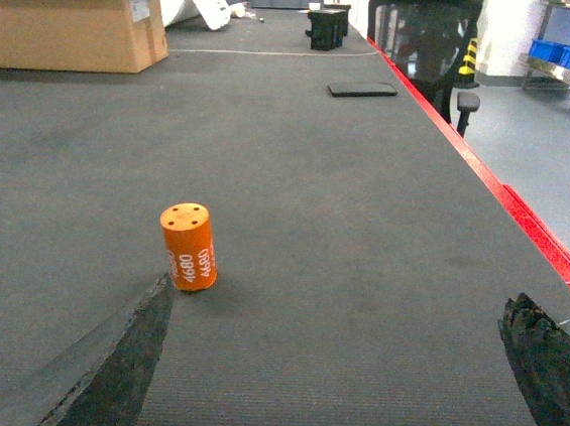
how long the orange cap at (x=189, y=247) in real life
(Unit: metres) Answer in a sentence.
A ruler laid along the orange cap at (x=189, y=247) would read about 0.088 m.
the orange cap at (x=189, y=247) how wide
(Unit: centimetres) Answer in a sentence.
The orange cap at (x=189, y=247) is approximately 4.3 cm in width.
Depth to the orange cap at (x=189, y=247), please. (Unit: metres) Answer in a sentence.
From the lens, the orange cap at (x=189, y=247) is about 0.373 m away.
